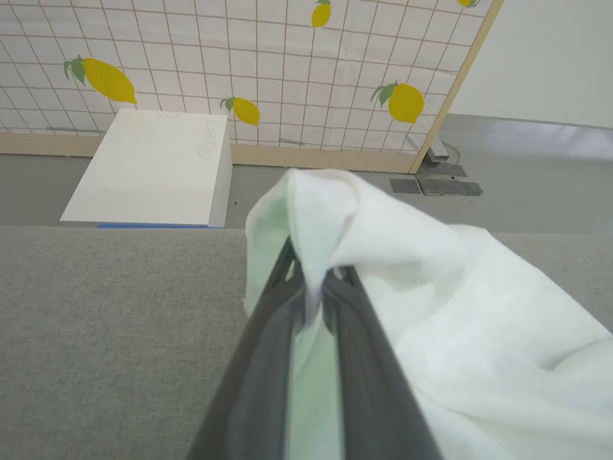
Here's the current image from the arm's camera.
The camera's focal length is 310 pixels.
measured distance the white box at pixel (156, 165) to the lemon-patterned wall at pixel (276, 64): 29.1 centimeters
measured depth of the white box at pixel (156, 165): 55.1 centimeters
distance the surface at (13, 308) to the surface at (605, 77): 128.2 centimeters
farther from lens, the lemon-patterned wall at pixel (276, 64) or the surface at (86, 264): the lemon-patterned wall at pixel (276, 64)
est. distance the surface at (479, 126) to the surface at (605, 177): 40.7 centimeters
